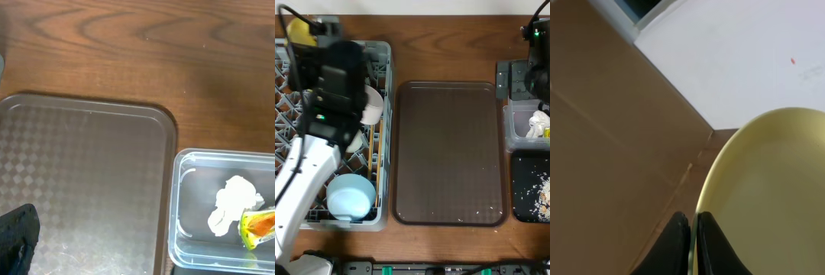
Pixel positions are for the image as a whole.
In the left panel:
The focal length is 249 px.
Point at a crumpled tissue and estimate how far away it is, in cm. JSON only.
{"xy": [232, 202], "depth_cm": 35.1}
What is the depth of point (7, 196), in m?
0.381
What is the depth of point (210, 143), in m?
0.403
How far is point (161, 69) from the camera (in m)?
0.431
